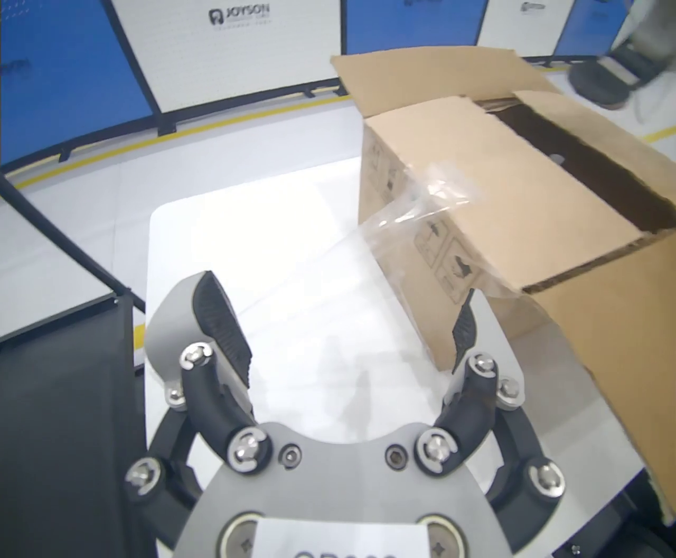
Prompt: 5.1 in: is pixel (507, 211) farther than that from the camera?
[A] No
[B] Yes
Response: B

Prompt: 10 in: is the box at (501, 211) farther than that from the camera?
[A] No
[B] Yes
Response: A

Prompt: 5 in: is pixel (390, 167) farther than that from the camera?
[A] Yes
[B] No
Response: A

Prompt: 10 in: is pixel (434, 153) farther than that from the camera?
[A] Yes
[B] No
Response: B

